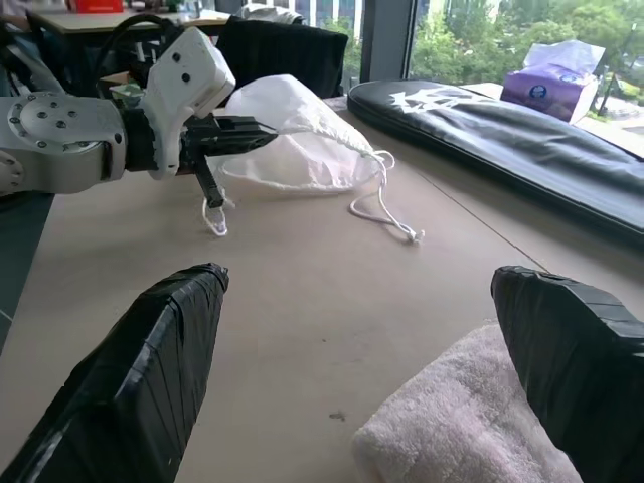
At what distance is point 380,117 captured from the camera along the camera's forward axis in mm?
548

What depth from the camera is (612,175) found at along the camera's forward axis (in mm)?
381

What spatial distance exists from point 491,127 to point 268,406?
44.2 cm

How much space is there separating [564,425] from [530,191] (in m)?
0.370

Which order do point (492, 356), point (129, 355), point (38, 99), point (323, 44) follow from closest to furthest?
point (129, 355) → point (492, 356) → point (38, 99) → point (323, 44)

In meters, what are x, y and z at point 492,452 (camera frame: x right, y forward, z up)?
(0.070, 0.157, -0.083)

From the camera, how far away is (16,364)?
9.41 inches

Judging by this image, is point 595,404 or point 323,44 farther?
point 323,44

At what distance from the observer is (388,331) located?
26.6 cm

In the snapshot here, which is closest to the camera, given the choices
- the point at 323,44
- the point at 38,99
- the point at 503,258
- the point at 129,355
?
the point at 129,355

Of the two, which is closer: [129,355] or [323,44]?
[129,355]

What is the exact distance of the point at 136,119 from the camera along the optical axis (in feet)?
0.915

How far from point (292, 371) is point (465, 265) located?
0.172 meters

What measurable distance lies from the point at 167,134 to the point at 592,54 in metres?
0.634

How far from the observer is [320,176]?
41.1cm

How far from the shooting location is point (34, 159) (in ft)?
0.783

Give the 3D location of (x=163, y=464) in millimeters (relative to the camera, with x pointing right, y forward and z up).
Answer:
(-26, 65, -36)

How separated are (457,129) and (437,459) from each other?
1.416 feet

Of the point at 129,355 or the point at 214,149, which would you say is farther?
the point at 214,149

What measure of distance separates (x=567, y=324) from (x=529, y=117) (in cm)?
51.2

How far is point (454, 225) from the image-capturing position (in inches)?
14.72

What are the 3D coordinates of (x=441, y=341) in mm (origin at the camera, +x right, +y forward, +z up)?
(81, 259, -63)

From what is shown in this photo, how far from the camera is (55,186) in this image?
0.850 feet
